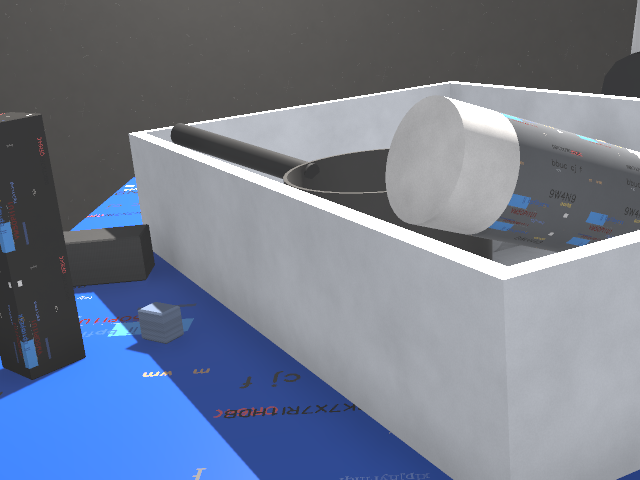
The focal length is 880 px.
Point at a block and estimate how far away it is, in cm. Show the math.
Position in the image: (160, 322)
Opposite edges: (140, 325), (181, 320)
Size in pixels = sqrt((181 - 140)^2 + (325 - 320)^2) = 41 px
Actual size ≈ 3.1 cm
Distance = focal length * actual size / size in pixels = 880 * 3.1 / 41 = 66.5 cm
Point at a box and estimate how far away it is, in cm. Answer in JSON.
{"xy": [33, 257], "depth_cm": 60.5}
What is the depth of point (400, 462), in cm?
46.7
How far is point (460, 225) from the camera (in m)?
0.51
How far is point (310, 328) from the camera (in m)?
0.57
